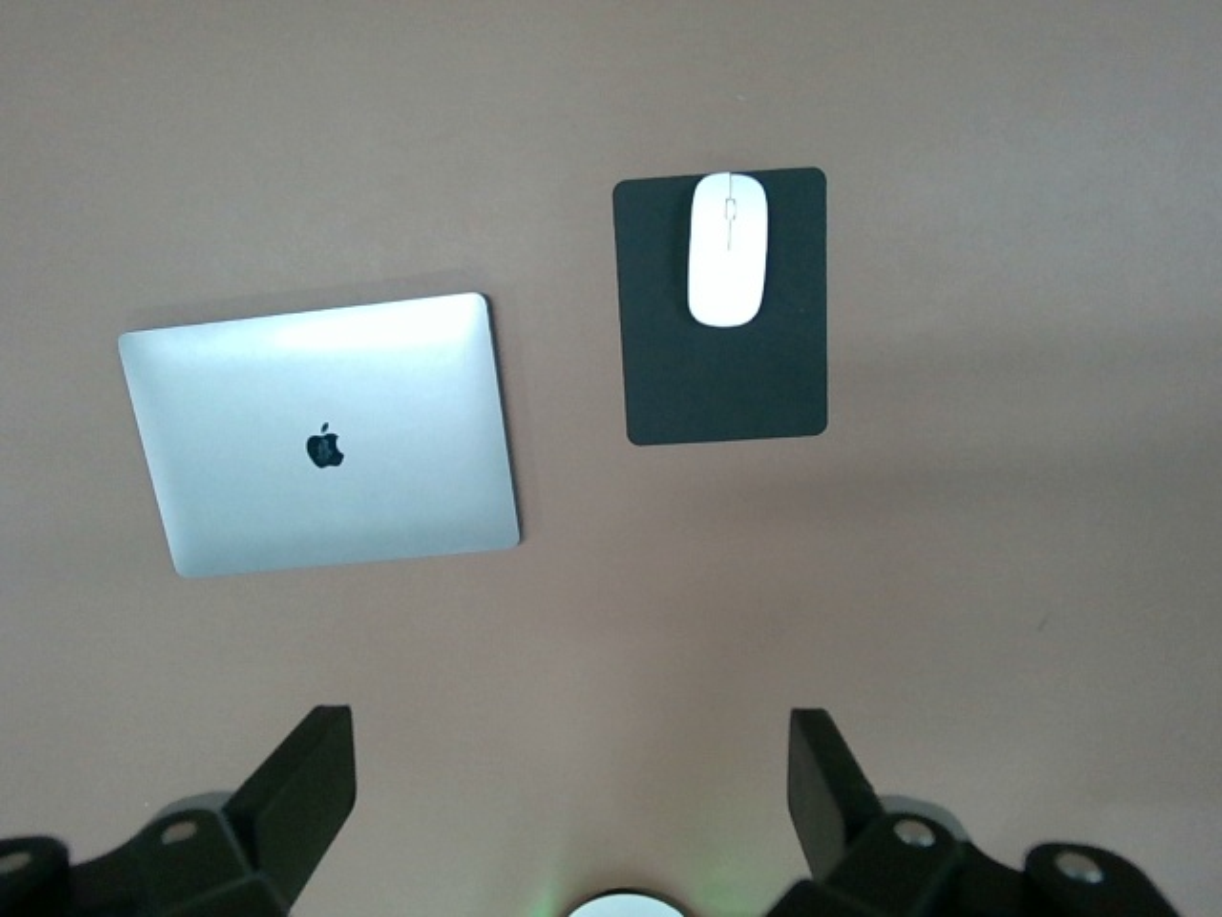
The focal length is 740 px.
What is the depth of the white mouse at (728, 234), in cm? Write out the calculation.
Real size ≈ 11.2 cm
Edge pixels: (723, 327), (732, 175)
Size in pixels = sqrt((732 - 723)^2 + (327 - 175)^2) = 152 px
Distance from the camera = focal length * real size / size in pixels = 740 * 11.2 / 152 = 54.5 cm
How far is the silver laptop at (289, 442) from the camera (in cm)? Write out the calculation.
Real size ≈ 30.7 cm
Edge pixels: (147, 459), (502, 418)
Size in pixels = sqrt((502 - 147)^2 + (459 - 418)^2) = 357 px
Distance from the camera = focal length * real size / size in pixels = 740 * 30.7 / 357 = 63.6 cm
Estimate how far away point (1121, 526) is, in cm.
62.6
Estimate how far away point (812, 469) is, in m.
0.619
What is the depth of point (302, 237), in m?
0.584
